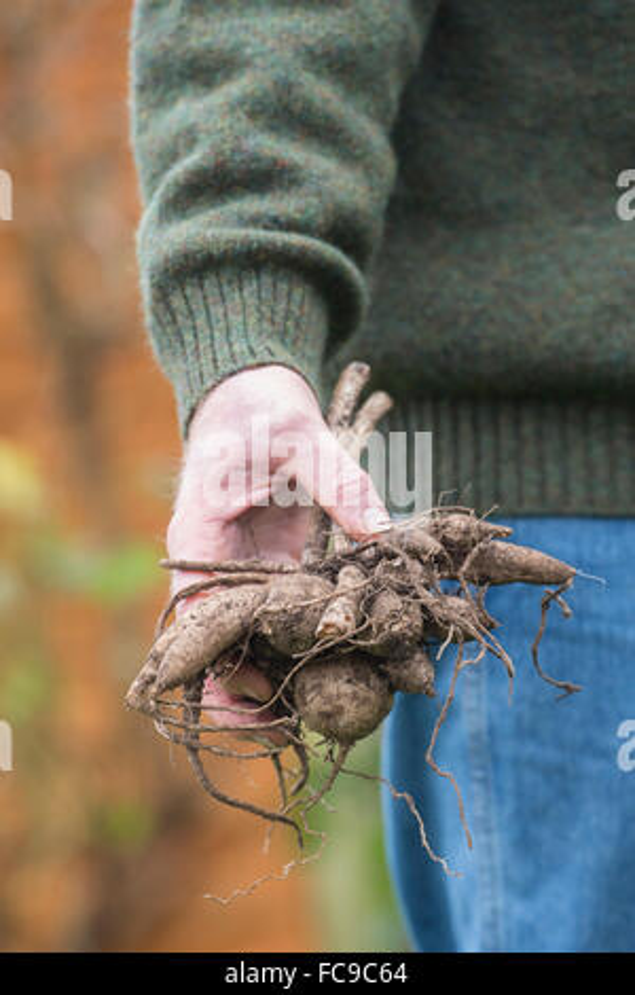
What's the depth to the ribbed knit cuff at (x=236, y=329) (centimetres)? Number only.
94.8
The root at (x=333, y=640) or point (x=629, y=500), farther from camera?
point (x=629, y=500)
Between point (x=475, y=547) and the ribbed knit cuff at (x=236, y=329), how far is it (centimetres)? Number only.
15.9
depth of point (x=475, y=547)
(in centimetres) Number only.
94.3
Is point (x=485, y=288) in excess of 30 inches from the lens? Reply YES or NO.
YES
